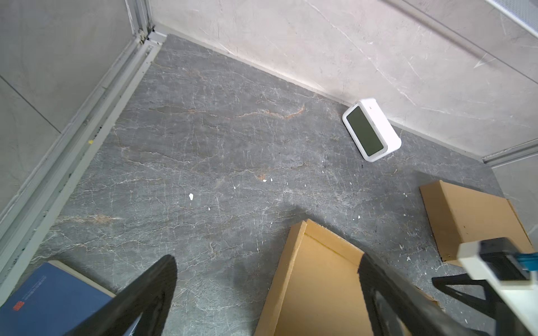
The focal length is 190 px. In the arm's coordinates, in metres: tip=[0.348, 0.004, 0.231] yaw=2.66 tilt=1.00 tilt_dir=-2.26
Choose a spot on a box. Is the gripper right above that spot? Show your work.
Box: pixel (313, 285)
Spot straight below the gripper: (220, 269)
Error right in the image ≈ 0.155 m
Error up in the image ≈ -0.023 m
Image right, in the arm's axes = (cos(yaw), sin(yaw)) = (cos(2.66), sin(2.66)) = (-0.886, 0.463)
Image up, in the arm's axes = (-sin(yaw), cos(yaw)) = (-0.463, -0.886)
Move = error right * image right + error up * image up = 0.155 * (-0.886, 0.463) + (-0.023) * (-0.463, -0.886) = (-0.127, 0.092) m
Target = tip + move = (0.348, 0.004) + (-0.127, 0.092) = (0.221, 0.096) m
Length of the move = sqrt((-0.127)^2 + 0.092^2) = 0.157 m
Lined up (within 0.02 m)? 0.157 >= 0.02, so no
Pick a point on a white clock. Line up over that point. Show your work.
White clock: pixel (371, 128)
Spot straight below the gripper: (220, 269)
Error right in the image ≈ 0.302 m
Error up in the image ≈ 0.262 m
Image right, in the arm's axes = (cos(yaw), sin(yaw)) = (cos(2.66), sin(2.66)) = (-0.886, 0.463)
Image up, in the arm's axes = (-sin(yaw), cos(yaw)) = (-0.463, -0.886)
Move = error right * image right + error up * image up = 0.302 * (-0.886, 0.463) + 0.262 * (-0.463, -0.886) = (-0.389, -0.092) m
Target = tip + move = (0.348, 0.004) + (-0.389, -0.092) = (-0.041, -0.088) m
Length of the move = sqrt((-0.389)^2 + (-0.092)^2) = 0.400 m
Lined up before the move (within 0.02 m)? 0.400 >= 0.02, so no
